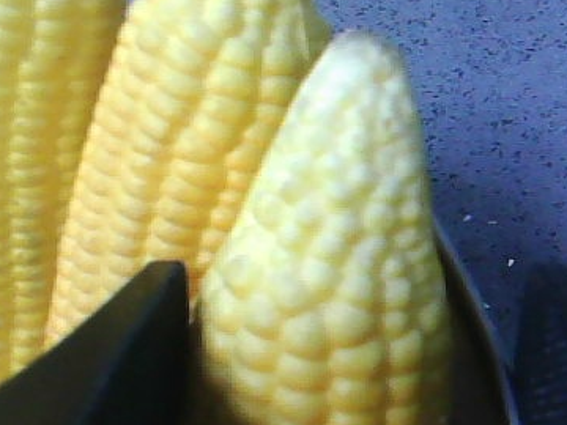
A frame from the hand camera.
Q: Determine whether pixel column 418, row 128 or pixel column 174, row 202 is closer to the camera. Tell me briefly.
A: pixel column 418, row 128
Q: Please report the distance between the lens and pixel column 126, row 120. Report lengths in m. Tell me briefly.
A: 0.131 meters.
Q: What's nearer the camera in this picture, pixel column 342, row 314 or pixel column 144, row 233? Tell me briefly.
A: pixel column 342, row 314
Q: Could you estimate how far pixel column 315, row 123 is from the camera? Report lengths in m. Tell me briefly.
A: Roughly 0.102 meters from the viewpoint.
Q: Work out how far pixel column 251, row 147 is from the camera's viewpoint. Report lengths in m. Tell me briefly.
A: 0.125 meters, roughly.
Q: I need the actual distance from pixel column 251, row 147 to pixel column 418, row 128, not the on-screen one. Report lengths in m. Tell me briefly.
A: Approximately 0.032 meters.
